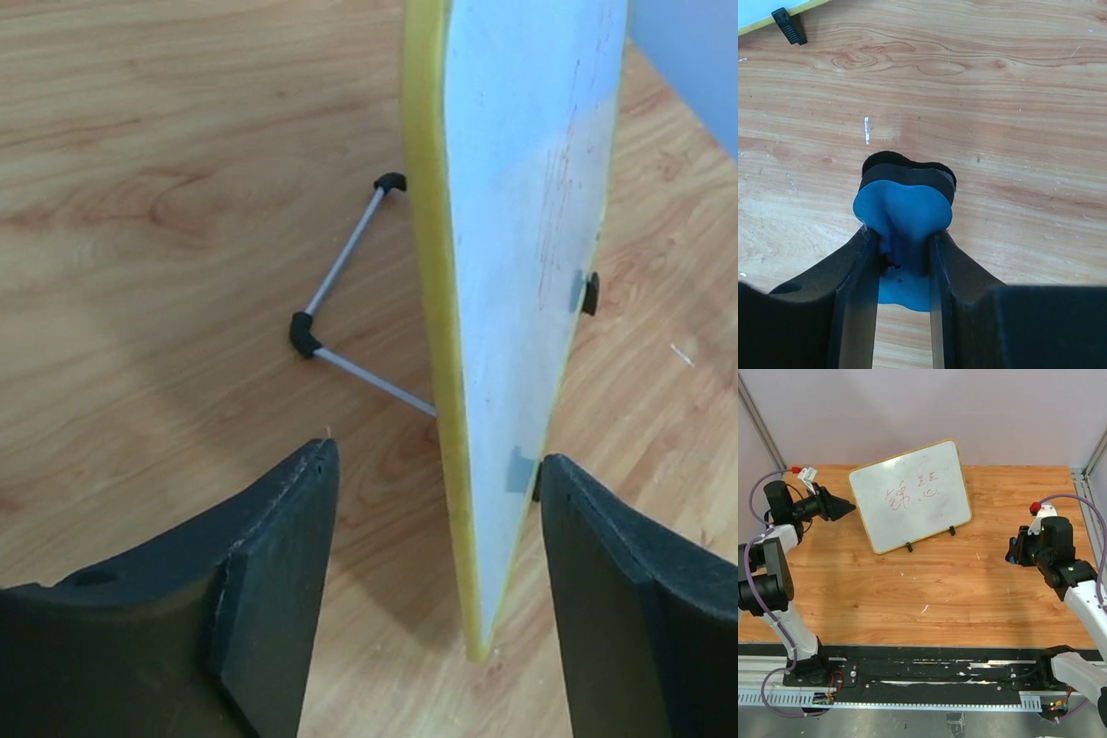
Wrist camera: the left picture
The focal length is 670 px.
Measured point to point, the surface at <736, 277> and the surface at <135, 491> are 57 centimeters apart.
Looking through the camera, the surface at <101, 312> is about 31 centimeters away.
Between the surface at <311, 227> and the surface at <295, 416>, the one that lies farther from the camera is the surface at <311, 227>.
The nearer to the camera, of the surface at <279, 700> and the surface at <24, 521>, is the surface at <279, 700>.
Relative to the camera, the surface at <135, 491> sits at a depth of 28 centimeters.
